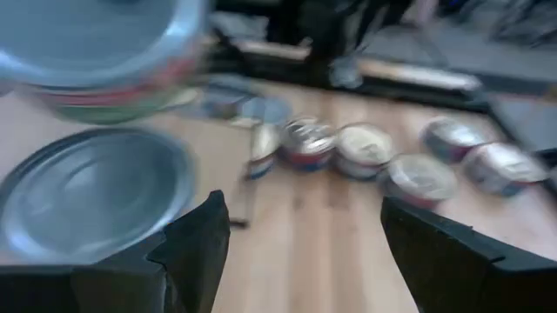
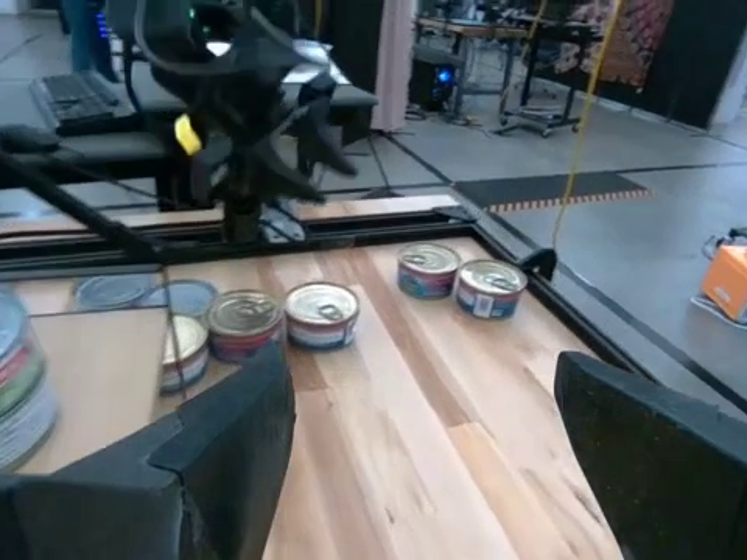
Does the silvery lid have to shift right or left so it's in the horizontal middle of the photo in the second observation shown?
right
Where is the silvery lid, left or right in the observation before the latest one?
right
